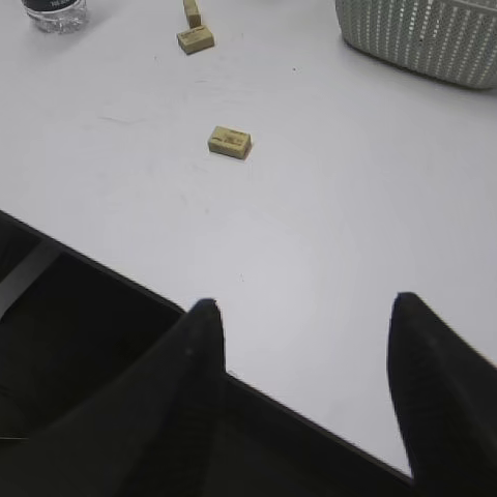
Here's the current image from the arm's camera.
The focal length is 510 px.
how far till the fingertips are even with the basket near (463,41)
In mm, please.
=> ~373 mm
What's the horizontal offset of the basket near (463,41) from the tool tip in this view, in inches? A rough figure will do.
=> 6 in to the right
